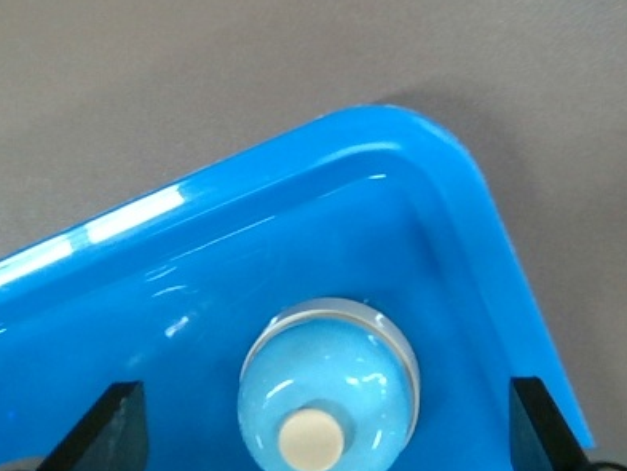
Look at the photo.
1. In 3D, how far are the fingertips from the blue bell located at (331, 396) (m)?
around 0.03 m
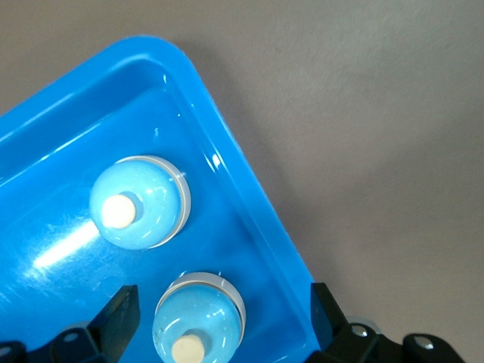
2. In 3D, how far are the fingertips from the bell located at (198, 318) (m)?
around 0.03 m
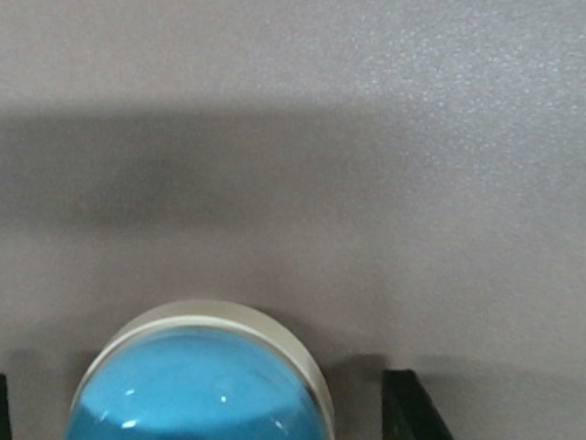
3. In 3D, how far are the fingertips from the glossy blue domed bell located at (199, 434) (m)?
around 0.04 m
